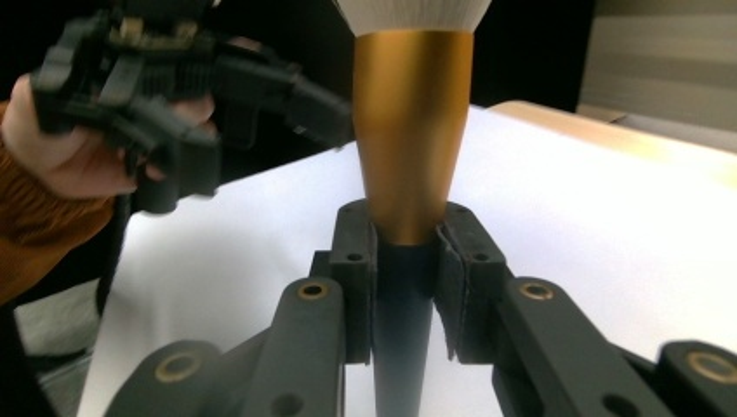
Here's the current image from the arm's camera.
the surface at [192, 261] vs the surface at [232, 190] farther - The surface at [232, 190].
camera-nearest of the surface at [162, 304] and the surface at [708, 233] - The surface at [708, 233].
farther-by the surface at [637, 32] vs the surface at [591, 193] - 922 millimeters.
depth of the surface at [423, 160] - 80 millimeters.
